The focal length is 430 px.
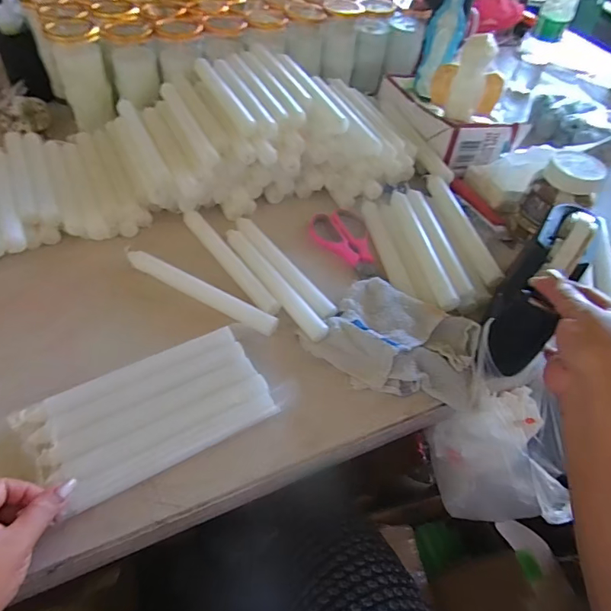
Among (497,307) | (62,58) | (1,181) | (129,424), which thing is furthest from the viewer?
(62,58)

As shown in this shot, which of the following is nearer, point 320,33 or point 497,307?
point 497,307

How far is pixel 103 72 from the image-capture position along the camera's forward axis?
2.200 feet

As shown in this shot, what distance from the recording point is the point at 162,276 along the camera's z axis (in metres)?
0.495

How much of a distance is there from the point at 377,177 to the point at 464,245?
16.6 centimetres

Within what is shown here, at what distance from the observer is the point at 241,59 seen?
0.664 metres

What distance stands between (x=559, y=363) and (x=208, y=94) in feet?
1.822

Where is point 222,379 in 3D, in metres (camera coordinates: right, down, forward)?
(-0.080, 0.072, 0.403)

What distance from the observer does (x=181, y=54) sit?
699 mm

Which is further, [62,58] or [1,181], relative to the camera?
[62,58]

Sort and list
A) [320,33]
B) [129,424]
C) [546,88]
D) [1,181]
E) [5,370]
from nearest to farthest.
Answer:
[129,424], [5,370], [1,181], [320,33], [546,88]

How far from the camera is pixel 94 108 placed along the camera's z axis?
0.677 meters

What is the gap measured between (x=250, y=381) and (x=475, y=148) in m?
0.512

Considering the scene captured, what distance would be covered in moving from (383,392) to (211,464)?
7.19 inches

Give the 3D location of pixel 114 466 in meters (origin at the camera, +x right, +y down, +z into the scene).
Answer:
(-0.164, 0.139, 0.349)

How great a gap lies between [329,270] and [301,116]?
0.675ft

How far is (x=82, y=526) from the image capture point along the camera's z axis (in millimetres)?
327

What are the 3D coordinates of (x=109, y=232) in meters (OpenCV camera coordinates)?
(-0.244, -0.088, 0.531)

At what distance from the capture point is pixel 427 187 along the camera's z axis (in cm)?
64.6

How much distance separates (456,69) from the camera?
68.8cm

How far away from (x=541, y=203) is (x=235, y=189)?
407 mm

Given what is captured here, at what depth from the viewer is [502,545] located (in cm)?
74.1

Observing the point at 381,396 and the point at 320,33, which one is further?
the point at 320,33
